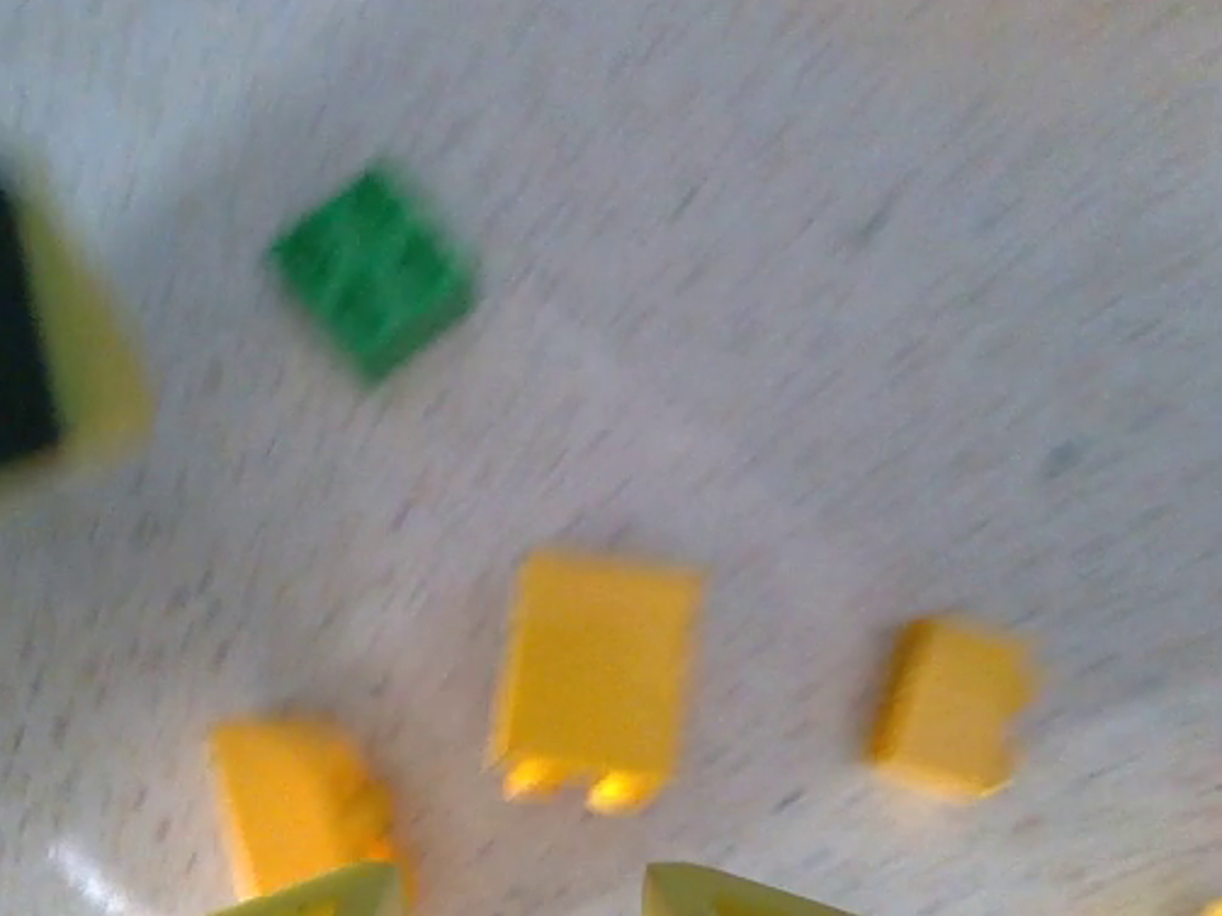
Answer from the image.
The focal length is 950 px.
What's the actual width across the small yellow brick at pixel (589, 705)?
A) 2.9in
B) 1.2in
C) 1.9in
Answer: B) 1.2in
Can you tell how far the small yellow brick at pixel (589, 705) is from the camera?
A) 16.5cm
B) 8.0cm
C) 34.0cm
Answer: A) 16.5cm
